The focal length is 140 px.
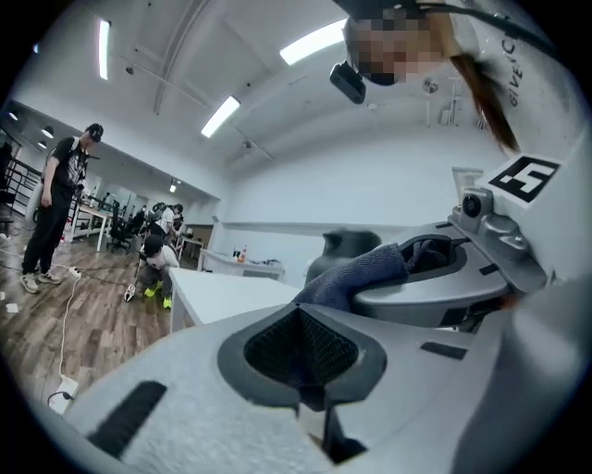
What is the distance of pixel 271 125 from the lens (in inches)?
93.50

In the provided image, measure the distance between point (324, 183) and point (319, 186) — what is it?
85 millimetres

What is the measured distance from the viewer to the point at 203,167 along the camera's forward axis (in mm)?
3285

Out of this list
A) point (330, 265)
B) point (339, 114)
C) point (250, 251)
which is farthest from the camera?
point (250, 251)

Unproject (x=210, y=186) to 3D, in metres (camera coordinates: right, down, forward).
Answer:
(-2.478, -1.425, 3.547)

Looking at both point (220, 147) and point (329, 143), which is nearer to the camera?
point (329, 143)

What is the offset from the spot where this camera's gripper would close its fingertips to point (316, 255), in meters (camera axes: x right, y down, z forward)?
(0.283, 0.233, 1.851)

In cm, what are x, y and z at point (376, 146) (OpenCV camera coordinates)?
(120.3, -133.4, 171.3)

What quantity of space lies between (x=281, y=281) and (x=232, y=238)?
1.895 m

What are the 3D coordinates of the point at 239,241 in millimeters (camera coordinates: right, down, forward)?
(-1334, 124, 3122)

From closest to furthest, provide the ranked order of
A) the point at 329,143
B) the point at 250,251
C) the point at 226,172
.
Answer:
1. the point at 329,143
2. the point at 250,251
3. the point at 226,172

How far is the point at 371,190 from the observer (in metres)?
1.646

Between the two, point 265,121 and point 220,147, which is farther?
point 220,147

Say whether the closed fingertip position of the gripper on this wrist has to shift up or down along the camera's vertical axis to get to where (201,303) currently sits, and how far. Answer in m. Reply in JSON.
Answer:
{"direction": "down", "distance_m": 0.115}

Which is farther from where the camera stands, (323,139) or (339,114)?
(323,139)

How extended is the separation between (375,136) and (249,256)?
3.148 meters

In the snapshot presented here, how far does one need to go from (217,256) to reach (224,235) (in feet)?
7.671

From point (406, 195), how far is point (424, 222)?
15.00 inches

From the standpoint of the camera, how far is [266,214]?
2660 millimetres

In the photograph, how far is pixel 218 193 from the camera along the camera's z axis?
3.767 meters

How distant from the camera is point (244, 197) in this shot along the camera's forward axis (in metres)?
3.323

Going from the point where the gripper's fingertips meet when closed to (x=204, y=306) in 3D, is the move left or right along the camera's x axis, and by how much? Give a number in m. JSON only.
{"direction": "left", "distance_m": 0.227}

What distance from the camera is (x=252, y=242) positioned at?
9.256 ft

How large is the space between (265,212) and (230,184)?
230.1 cm

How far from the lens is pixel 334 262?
7.45 inches

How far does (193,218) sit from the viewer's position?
5211mm

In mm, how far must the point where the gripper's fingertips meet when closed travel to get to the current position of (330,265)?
89
